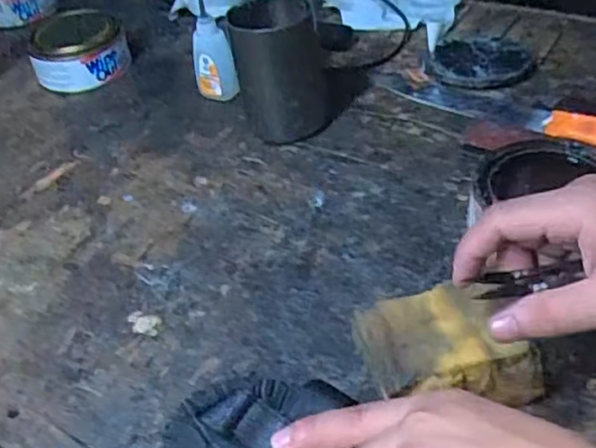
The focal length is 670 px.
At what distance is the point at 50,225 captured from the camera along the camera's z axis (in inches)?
21.25

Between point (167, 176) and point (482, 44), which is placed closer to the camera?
point (167, 176)

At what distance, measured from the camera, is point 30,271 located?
0.51 meters

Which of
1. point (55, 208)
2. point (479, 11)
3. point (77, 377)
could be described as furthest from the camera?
point (479, 11)

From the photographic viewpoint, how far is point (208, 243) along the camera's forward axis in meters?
0.51

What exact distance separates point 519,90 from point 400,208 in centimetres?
18.6

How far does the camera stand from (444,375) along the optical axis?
1.207ft

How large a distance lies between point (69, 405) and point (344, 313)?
185 mm

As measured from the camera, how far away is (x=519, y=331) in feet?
1.09

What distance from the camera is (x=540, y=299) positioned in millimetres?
329

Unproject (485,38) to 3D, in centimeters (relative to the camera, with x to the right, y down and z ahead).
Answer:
(18.5, -18.3, 66.3)

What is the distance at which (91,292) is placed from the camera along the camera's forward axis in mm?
483

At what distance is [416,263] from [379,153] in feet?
0.41

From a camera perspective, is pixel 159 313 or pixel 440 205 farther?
pixel 440 205

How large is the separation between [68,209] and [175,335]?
168mm

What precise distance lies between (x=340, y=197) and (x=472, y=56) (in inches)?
8.44

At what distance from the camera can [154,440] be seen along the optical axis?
39.8 cm

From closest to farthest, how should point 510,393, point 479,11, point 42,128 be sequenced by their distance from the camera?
point 510,393 → point 42,128 → point 479,11

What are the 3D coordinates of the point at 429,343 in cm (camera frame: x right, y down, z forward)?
(7.3, 6.7, 38.0)

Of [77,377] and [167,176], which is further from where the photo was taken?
[167,176]

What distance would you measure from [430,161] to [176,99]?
25.5 cm

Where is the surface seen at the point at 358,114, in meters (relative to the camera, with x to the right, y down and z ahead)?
(0.055, -0.099, 0.612)

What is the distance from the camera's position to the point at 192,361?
0.44 meters
